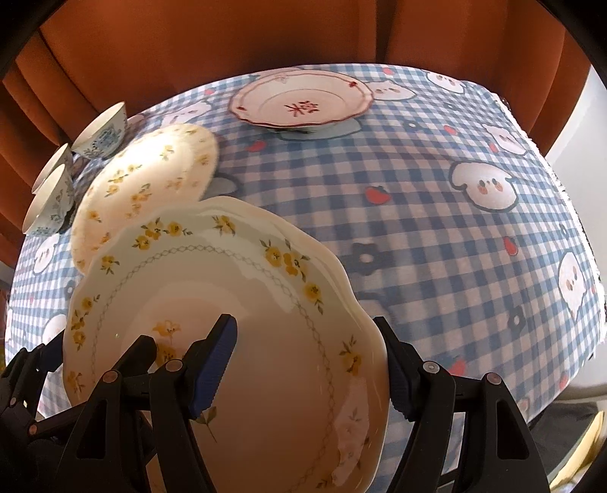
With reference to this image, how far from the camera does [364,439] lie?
0.073m

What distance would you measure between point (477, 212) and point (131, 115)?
2.113 feet

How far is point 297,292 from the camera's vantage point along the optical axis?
11.6 centimetres

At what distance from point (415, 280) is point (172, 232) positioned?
0.174 m

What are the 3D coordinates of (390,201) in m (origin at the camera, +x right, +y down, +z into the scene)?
(0.079, -0.053, 0.194)

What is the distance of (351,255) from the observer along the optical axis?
17.5cm

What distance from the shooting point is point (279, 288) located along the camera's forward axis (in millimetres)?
121

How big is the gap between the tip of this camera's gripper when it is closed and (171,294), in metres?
0.086

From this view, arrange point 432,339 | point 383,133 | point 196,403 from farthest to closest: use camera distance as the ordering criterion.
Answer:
point 383,133
point 432,339
point 196,403

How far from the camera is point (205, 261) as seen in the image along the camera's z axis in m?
0.133

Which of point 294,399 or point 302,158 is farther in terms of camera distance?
point 302,158

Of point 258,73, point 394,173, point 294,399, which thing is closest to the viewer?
point 294,399

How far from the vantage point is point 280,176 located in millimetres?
213

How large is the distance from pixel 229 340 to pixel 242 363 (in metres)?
0.024

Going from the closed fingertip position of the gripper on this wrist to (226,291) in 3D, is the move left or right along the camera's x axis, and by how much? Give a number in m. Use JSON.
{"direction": "left", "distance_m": 0.045}

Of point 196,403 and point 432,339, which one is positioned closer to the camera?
point 196,403

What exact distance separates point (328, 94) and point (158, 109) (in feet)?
1.103

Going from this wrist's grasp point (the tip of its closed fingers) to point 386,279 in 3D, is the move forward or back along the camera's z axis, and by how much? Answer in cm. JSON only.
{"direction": "forward", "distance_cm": 3.6}

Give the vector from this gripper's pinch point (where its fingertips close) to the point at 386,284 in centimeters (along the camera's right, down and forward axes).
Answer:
(6.1, -1.9, 3.4)

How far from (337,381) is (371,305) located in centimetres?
7.3

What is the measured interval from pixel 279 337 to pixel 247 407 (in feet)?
0.150

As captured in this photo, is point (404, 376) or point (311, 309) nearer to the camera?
point (404, 376)

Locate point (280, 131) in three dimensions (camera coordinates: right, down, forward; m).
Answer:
(-0.024, -0.151, 0.243)

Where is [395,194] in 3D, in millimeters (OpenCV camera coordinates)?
(85, -60, 196)

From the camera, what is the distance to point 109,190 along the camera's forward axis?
21.1 cm

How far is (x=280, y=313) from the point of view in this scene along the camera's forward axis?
0.394ft

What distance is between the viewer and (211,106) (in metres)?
0.296
